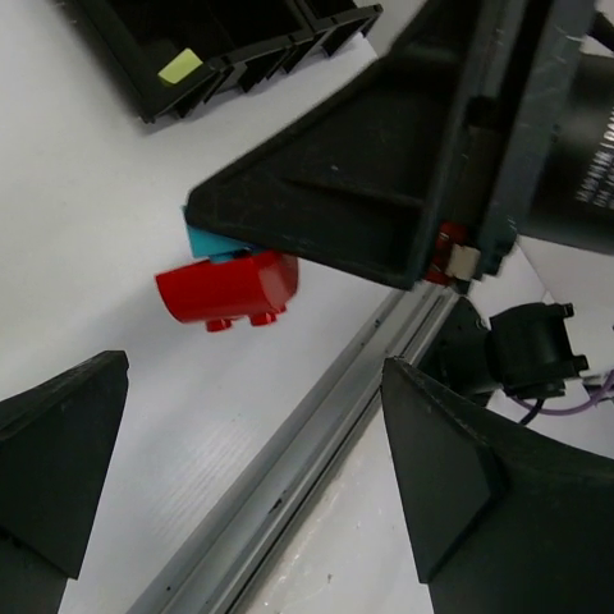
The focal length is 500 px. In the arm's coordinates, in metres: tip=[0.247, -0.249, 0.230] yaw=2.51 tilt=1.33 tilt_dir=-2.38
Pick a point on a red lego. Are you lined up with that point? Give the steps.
Red lego: pixel (252, 287)
Spot straight below the gripper: (61, 443)
Error right in the image: about -0.002 m
Error up in the image: about 0.025 m
Image right, in the arm's axes = (cos(yaw), sin(yaw)) = (cos(2.51), sin(2.51)) = (-0.807, 0.590)
Image up, in the arm's axes = (-sin(yaw), cos(yaw)) = (-0.590, -0.807)
Move = error right * image right + error up * image up = -0.002 * (-0.807, 0.590) + 0.025 * (-0.590, -0.807) = (-0.013, -0.021) m
Goal = tip + move = (0.247, -0.249) + (-0.013, -0.021) = (0.234, -0.270) m
Length of the move = sqrt((-0.013)^2 + (-0.021)^2) = 0.025 m
Lined up (within 0.02 m)? 0.025 >= 0.02, so no
